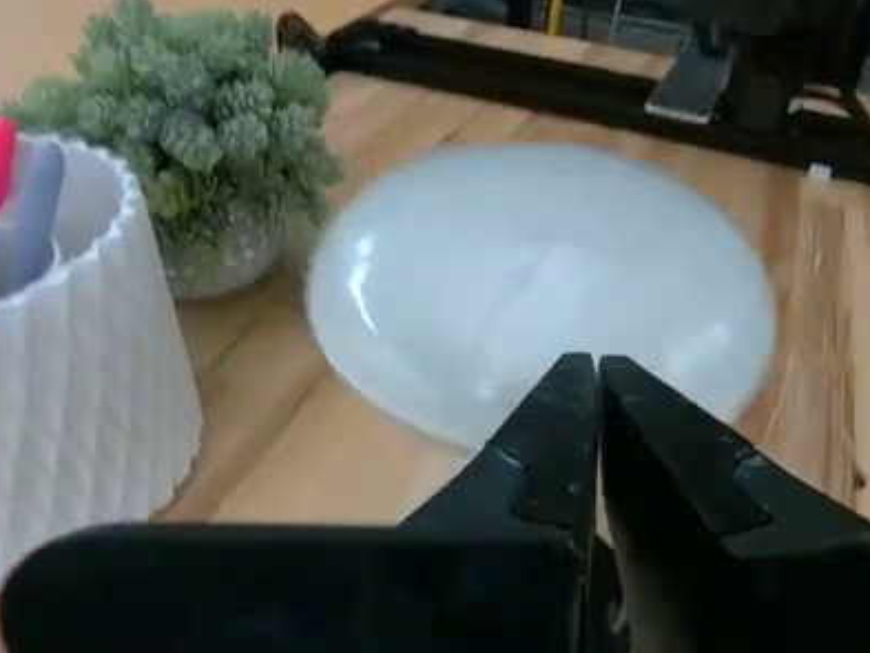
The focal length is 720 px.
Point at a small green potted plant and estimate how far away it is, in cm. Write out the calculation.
Location: (184, 94)
Endpoints: (92, 18), (287, 223)
Size in the image = sqrt((287 - 92)^2 + (223 - 18)^2) = 283 px
Actual size ≈ 12.5 cm
Distance from the camera = focal length * actual size / size in the image = 720 * 12.5 / 283 = 31.8 cm
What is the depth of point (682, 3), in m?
0.169
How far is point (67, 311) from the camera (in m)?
0.206
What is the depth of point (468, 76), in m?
0.602
